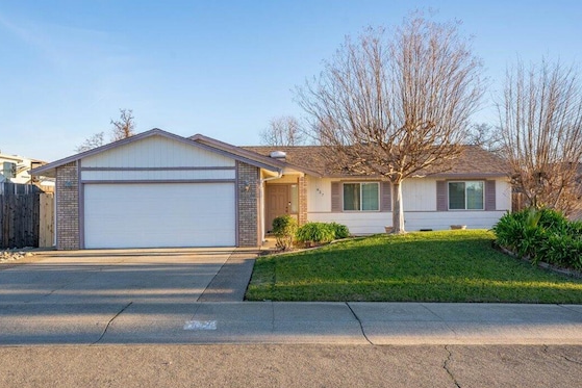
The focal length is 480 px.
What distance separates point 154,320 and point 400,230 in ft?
31.0

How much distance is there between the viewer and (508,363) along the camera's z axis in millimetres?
5482

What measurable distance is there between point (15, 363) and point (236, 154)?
37.5 ft

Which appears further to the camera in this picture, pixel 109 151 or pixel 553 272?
pixel 109 151

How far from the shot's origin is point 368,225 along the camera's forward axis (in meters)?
20.5

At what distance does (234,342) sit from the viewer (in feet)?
20.1

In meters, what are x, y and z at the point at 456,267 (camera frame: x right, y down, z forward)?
(3.51, 1.56, 10.24)

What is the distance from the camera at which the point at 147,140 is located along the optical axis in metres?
15.4

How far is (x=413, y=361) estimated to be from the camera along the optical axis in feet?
18.0

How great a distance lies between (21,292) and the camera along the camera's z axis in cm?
892

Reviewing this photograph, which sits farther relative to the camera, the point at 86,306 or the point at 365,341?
the point at 86,306

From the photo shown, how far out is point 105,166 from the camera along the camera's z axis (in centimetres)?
1532

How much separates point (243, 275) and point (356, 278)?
2.54 meters

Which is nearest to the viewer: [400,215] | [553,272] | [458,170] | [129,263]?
[553,272]

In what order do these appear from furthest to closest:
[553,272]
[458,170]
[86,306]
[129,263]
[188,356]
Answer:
[458,170] > [129,263] > [553,272] > [86,306] > [188,356]

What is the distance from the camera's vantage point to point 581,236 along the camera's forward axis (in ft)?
38.0

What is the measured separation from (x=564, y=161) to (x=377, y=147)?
564cm

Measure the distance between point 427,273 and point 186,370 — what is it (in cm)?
617

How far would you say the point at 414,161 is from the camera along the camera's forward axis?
1392 centimetres

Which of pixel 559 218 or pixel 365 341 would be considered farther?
pixel 559 218

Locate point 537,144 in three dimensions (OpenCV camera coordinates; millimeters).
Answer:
(7345, -1491, 14397)

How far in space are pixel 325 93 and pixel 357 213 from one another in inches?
301

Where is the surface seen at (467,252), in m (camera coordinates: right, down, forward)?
(4.22, 1.39, 11.53)
